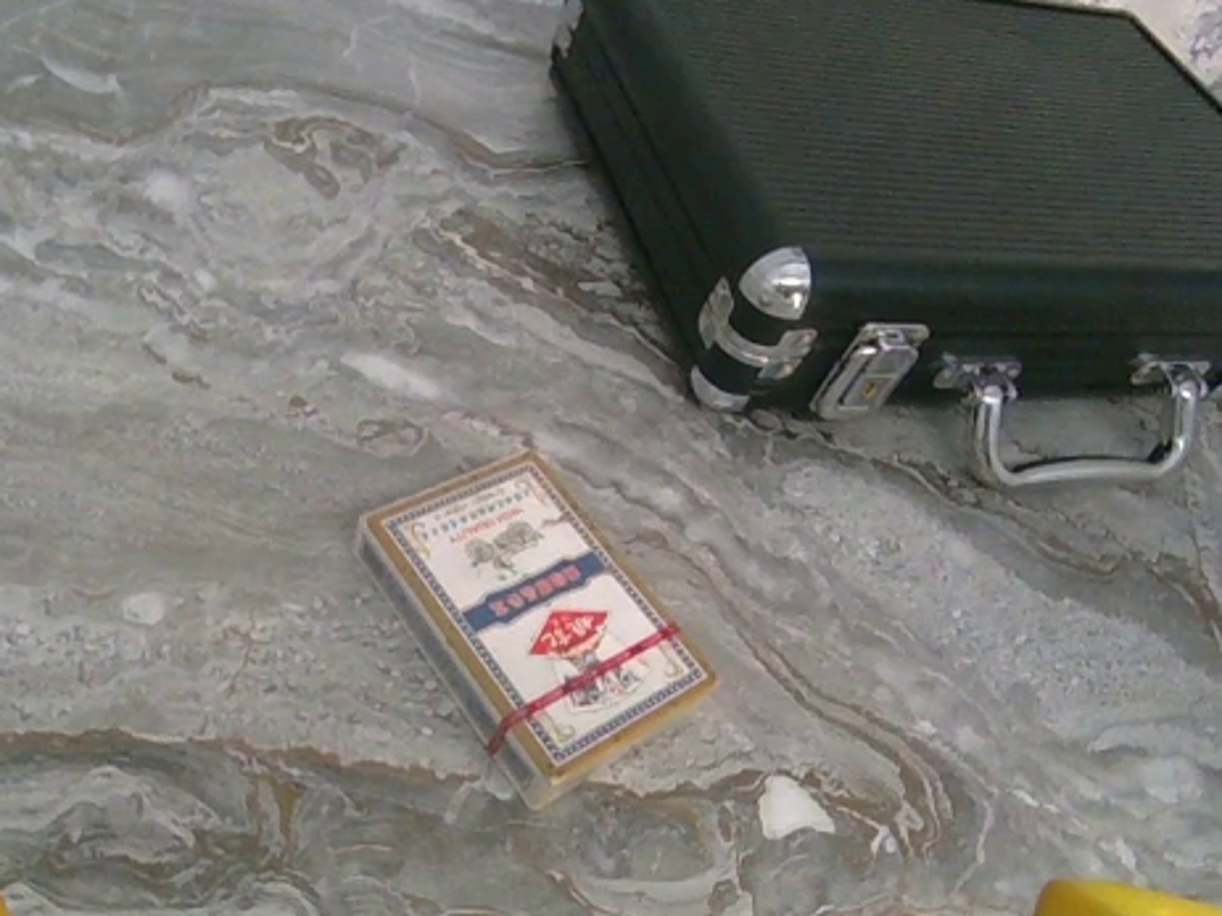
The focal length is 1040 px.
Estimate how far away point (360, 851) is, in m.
0.245
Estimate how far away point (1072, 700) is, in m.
0.324
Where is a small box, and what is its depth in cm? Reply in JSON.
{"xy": [534, 619], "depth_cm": 27.2}
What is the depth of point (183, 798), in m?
0.243
